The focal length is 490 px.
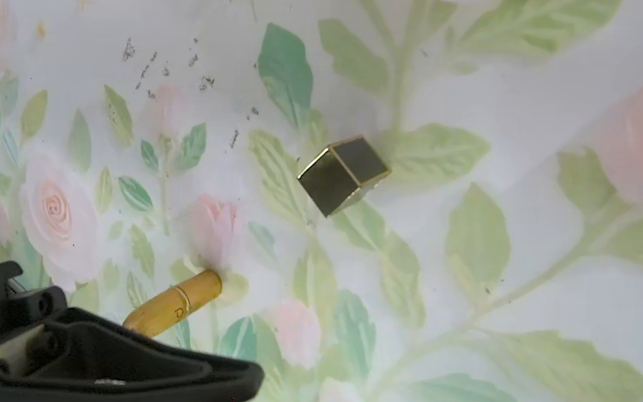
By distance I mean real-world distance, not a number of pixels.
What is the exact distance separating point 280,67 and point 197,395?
0.19 metres

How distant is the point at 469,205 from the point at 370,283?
0.06m

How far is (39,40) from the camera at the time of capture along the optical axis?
35.4cm

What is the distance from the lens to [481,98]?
22.7cm

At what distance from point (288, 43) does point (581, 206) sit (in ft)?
0.48

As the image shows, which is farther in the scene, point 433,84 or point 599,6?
point 433,84

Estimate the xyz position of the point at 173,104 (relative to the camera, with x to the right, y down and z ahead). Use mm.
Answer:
(-97, -58, 304)

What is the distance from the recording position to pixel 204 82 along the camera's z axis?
290 millimetres

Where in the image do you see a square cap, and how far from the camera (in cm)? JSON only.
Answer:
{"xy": [344, 175], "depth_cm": 22.3}

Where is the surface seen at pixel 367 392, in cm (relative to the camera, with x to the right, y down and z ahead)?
(2.1, 9.6, 28.5)

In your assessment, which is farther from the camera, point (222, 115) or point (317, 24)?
point (222, 115)

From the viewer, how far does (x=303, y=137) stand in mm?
269

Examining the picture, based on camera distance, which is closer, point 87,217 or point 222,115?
point 222,115

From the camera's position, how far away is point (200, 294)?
30.0 cm

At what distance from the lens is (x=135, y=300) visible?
1.184ft

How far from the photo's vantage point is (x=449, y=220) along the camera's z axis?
245mm

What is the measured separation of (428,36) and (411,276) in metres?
0.11

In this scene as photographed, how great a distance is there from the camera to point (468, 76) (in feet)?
0.75
